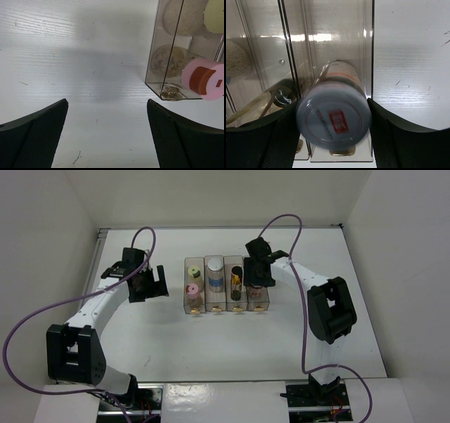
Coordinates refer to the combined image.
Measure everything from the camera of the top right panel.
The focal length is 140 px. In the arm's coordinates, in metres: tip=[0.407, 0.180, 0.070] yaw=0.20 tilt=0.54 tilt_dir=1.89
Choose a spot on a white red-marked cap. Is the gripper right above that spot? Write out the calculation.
White red-marked cap: at (335, 117)
Spot straight below the gripper: (335, 100)
Offset right in the picture ≈ 0.005 m
Offset up in the picture ≈ 0.007 m (as if seen from straight overhead; perspective puts the point's pixel below the landing spot)
Picture right, in the arm's axes = (cos(yaw), sin(yaw)) = (cos(0.20), sin(0.20)) = (0.980, 0.199)
Picture up, in the arm's axes = (-sin(yaw), cos(yaw)) = (-0.199, 0.980)
Move = offset right × picture right + offset up × picture up = 0.005 × (0.980, 0.199) + 0.007 × (-0.199, 0.980) = (0.004, 0.008) m
New position = tip + move = (0.407, 0.180) + (0.004, 0.008) = (0.411, 0.188) m
Distance to move = √(0.004² + 0.008²) = 0.009 m
Lined up (within 0.02 m)? 0.009 < 0.02, so yes
